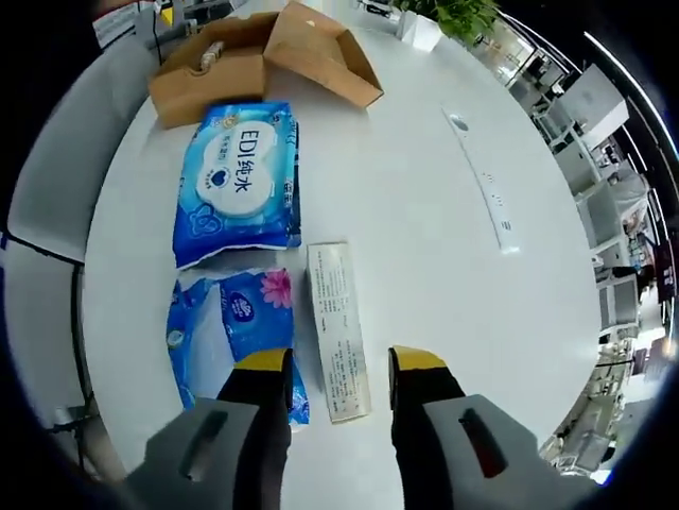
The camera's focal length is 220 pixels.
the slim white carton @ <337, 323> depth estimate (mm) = 130
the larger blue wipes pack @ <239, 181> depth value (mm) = 173
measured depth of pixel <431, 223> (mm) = 242
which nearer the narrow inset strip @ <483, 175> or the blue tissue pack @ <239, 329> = blue tissue pack
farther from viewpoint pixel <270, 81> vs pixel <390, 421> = pixel <270, 81>
